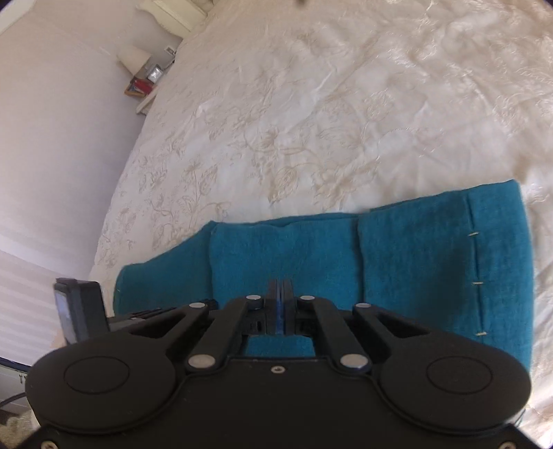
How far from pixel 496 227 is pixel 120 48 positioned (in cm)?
227.4

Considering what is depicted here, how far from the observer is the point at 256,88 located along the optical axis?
525mm

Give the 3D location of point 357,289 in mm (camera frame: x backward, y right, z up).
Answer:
(-246, 80, -64)

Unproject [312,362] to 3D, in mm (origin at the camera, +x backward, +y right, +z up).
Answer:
(-58, 9, -34)

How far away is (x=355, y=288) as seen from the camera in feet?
0.810

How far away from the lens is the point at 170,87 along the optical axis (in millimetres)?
994

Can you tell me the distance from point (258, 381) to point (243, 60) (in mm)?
797

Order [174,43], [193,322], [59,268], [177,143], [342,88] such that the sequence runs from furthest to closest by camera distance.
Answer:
[174,43] → [59,268] → [177,143] → [342,88] → [193,322]

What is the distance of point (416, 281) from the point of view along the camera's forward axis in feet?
0.689

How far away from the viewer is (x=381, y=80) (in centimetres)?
33.2

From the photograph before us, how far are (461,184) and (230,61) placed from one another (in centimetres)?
76.5

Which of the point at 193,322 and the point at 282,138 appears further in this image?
the point at 282,138

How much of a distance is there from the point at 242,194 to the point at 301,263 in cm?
18.0

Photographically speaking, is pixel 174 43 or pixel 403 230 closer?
pixel 403 230

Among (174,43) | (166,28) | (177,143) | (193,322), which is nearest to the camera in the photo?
(193,322)

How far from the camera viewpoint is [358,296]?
0.243 metres

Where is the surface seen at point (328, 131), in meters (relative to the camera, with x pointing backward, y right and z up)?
(-0.358, 0.075, 0.136)

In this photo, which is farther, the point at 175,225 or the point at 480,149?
the point at 175,225

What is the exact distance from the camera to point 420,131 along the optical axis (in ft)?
0.893

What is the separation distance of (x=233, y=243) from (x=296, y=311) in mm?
253

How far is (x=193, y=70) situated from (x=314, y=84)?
751mm

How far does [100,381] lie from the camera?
0.136ft

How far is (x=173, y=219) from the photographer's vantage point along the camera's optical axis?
52.5 cm
